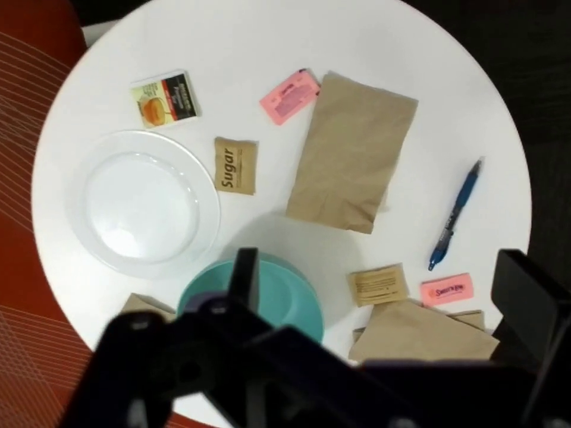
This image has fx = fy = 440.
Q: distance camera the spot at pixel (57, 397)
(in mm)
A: Maybe 980 millimeters.
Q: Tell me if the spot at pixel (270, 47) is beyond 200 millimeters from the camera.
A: Yes.
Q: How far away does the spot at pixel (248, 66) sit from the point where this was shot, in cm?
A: Roughly 46.7 centimeters.
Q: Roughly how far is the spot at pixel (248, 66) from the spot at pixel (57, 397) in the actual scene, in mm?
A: approx 896 millimeters
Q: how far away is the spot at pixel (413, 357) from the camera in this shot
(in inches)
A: Roughly 22.0 inches.
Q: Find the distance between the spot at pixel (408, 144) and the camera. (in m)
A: I'd estimate 0.483 meters.
